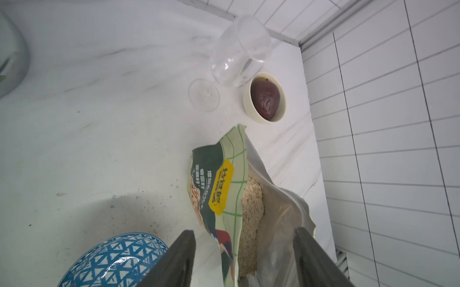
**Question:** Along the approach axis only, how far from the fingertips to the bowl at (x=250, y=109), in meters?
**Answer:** 0.28 m.

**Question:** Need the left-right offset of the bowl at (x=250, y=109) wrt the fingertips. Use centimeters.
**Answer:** 3 cm to the right.

